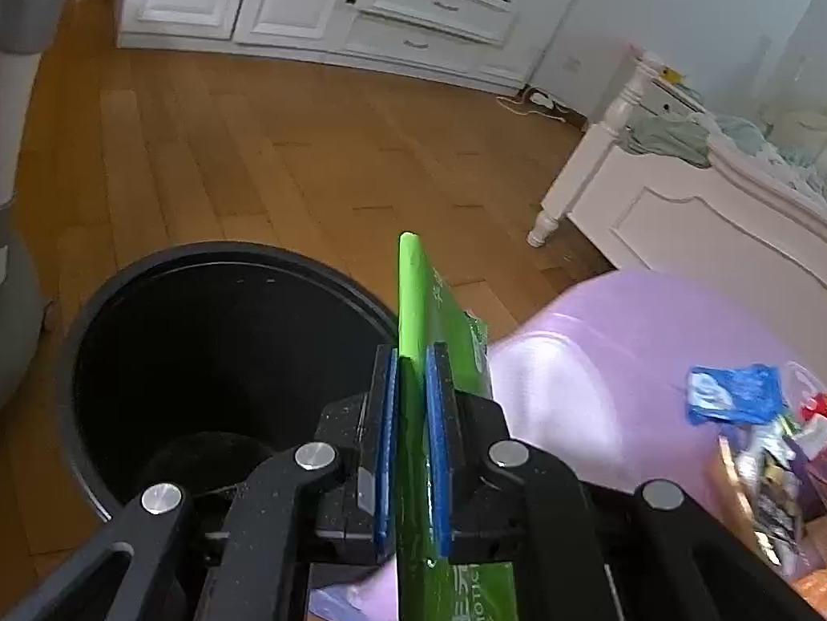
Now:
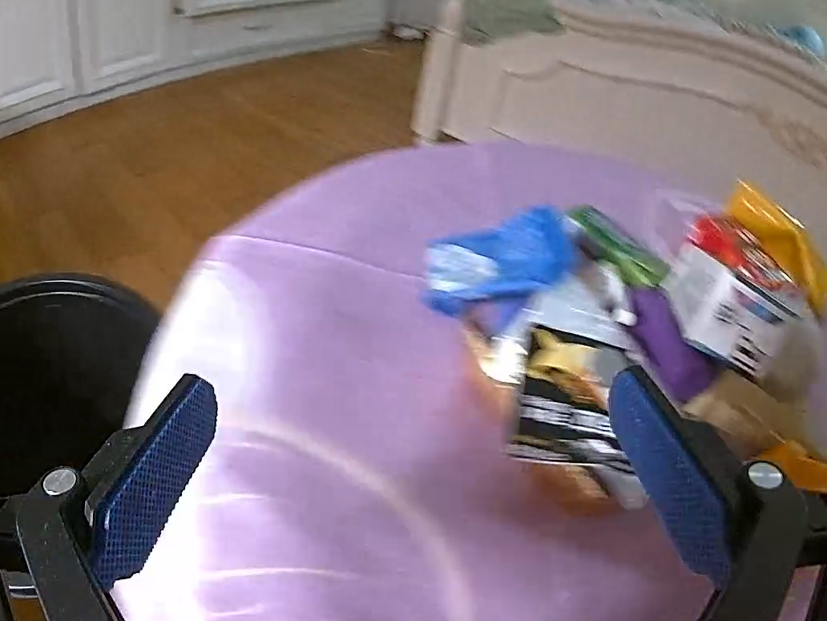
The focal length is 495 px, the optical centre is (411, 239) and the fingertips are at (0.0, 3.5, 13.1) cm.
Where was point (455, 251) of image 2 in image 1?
[705, 378]
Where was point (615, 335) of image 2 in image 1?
[787, 465]
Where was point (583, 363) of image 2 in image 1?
[781, 478]
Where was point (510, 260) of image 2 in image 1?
[740, 397]
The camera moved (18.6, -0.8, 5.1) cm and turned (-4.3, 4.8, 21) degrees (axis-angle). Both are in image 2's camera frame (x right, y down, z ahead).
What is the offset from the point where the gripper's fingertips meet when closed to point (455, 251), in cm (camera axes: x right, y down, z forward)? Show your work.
In image 1: (705, 378)
Lens distortion: too large to triangulate
Depth by eye ≈ 28.0 cm
Right of the camera = (x - centre x) · depth / focal length = (455 - 411) · 28.0 / 495 = 2.5 cm
Down from the camera = (y - centre y) · depth / focal length = (251 - 239) · 28.0 / 495 = 0.7 cm
From the fingertips = (right, down, depth) - fingertips = (2.5, 0.7, 28.0) - (0.0, 3.5, 13.1) = (2.5, -2.8, 14.9) cm
Would closing now pinch that exact spot? no
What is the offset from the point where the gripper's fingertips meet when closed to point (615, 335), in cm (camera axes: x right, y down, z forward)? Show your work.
In image 1: (787, 465)
Lens distortion: too large to triangulate
Depth by eye ≈ 23.7 cm
Right of the camera ≈ 10.5 cm
Down from the camera ≈ 5.0 cm
From the fingertips = (right, down, depth) - fingertips = (10.5, 5.0, 23.7) - (0.0, 3.5, 13.1) = (10.5, 1.5, 10.6) cm
Would closing now pinch that exact spot? no
